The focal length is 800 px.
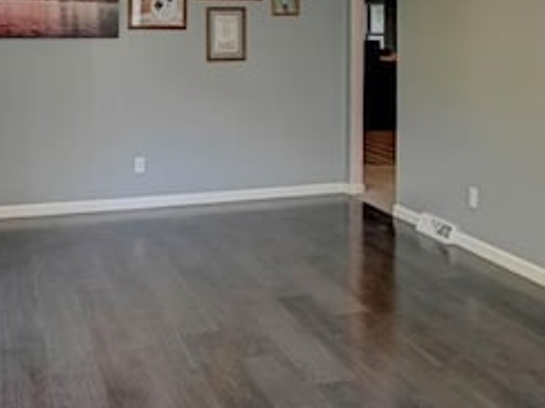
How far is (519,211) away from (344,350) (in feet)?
5.49

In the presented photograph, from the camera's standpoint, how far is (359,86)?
6826 mm

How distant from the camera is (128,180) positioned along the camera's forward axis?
642 centimetres

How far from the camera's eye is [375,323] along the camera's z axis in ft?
13.0

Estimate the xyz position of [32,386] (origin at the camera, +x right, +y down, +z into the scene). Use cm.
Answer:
(-94, 70, 330)

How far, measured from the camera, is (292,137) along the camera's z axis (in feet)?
22.4

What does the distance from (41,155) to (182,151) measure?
3.58ft

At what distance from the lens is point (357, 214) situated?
6259 mm

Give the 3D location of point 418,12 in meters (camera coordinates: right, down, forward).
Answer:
(1.05, -1.38, 5.61)

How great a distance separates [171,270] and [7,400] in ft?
5.62

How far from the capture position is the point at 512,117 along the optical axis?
15.4ft

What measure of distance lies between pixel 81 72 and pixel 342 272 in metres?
2.72

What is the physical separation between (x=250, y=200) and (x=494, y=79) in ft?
8.26

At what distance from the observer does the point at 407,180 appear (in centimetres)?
601

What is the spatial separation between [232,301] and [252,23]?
9.92ft

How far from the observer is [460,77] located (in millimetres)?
5205

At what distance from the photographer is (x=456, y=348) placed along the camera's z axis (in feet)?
12.0

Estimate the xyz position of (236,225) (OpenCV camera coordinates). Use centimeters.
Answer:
(-25, 14, 587)
